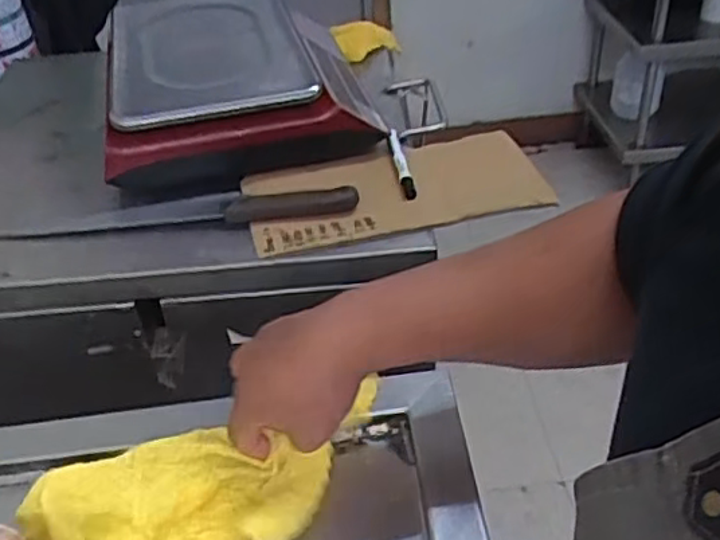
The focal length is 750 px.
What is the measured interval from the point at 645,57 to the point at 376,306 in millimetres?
2127

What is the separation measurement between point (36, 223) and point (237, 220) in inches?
9.19

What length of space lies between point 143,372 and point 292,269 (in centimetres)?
21.7

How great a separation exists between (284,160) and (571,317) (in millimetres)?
471

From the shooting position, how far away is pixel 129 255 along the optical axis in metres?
0.768

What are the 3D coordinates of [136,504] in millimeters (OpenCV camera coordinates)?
(-167, 175, 560)

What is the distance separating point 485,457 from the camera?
1.571 meters

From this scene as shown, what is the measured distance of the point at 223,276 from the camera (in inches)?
30.03

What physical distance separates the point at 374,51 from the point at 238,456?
0.820 m

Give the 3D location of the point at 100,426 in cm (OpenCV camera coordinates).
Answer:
(-21.8, 13.2, 63.1)

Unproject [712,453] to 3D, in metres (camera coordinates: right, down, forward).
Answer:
(0.115, 0.060, 0.245)

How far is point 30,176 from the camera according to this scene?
895mm

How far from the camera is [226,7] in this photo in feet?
3.431

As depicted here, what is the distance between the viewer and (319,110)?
0.862m

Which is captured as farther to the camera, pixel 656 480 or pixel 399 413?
pixel 399 413

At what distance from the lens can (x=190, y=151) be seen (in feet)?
2.745

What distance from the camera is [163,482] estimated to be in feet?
1.876

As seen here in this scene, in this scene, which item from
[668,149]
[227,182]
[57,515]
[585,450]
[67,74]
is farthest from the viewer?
[668,149]

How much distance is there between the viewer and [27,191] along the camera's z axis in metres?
0.872

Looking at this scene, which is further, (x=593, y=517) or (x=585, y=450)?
(x=585, y=450)

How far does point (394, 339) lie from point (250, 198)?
0.366 meters

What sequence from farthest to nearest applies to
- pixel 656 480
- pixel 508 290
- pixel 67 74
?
pixel 67 74 → pixel 508 290 → pixel 656 480

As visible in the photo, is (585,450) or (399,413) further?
(585,450)
